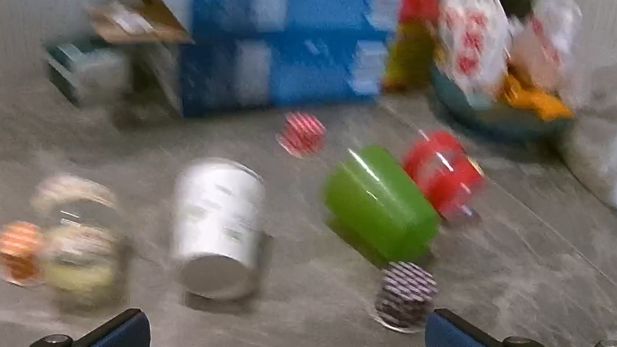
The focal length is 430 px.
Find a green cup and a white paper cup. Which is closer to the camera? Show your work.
Green cup: pixel (373, 200), depth: about 32.3 cm
White paper cup: pixel (218, 195), depth: about 28.7 cm
Depths: 28.7 < 32.3
Closer: white paper cup
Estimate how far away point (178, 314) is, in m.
0.278
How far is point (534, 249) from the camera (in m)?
0.375
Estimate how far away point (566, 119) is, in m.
0.490
